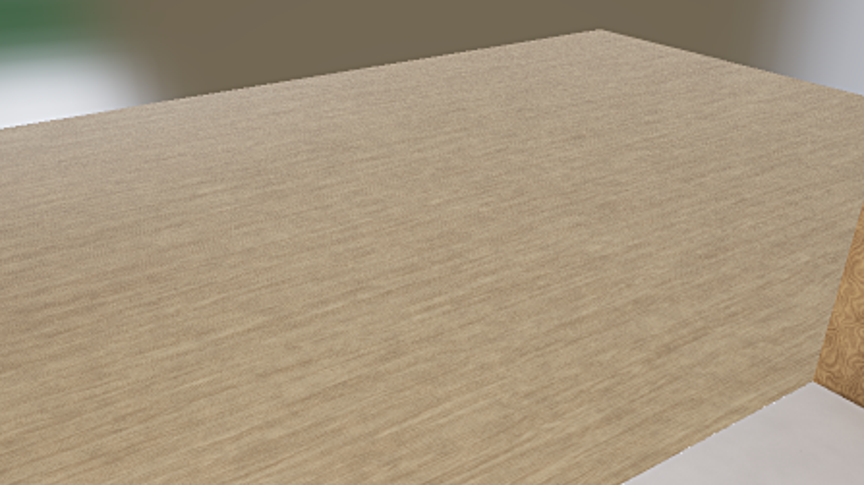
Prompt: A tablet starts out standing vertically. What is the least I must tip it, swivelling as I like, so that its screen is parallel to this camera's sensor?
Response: 25 degrees

